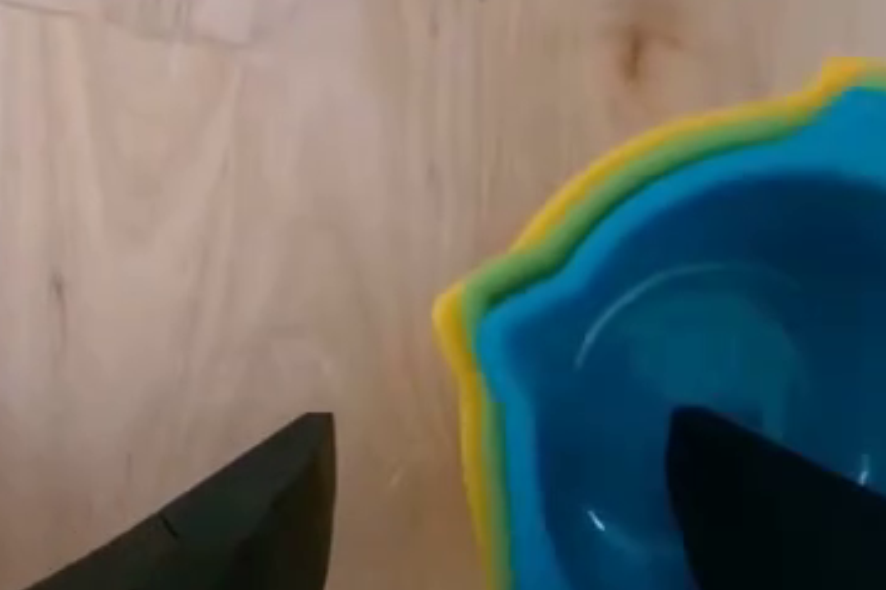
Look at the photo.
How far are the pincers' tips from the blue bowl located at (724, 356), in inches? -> It's 1.4 in.
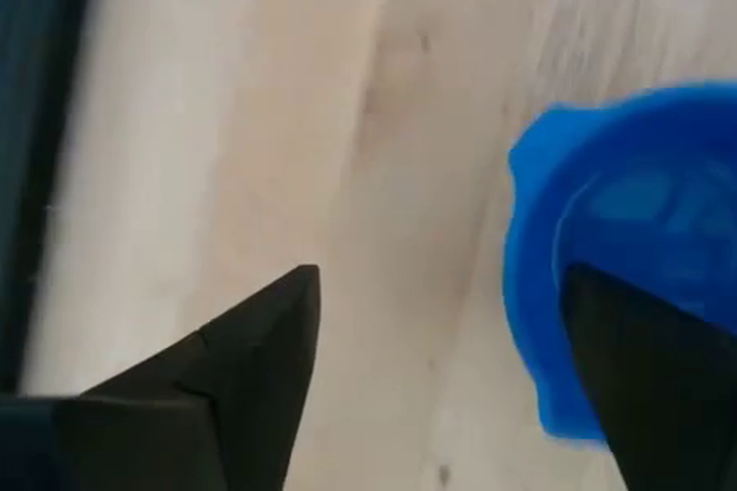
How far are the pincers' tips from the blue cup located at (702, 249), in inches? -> It's 2.6 in.
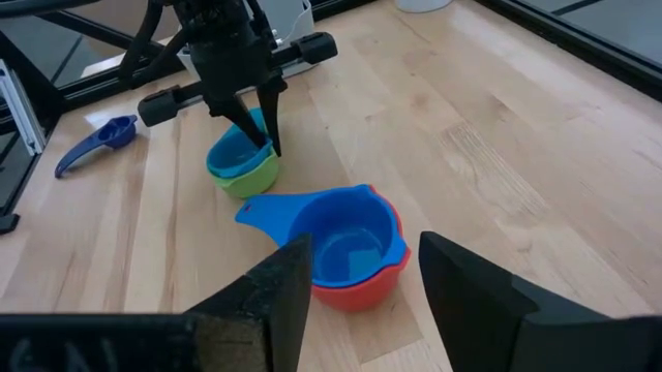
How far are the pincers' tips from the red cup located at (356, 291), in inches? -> It's 4.5 in.
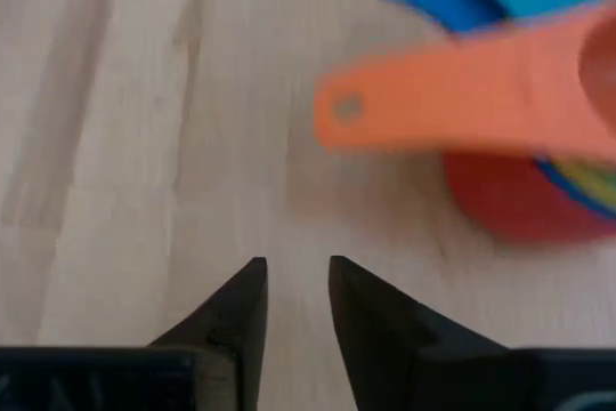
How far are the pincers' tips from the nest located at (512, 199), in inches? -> It's 3.2 in.
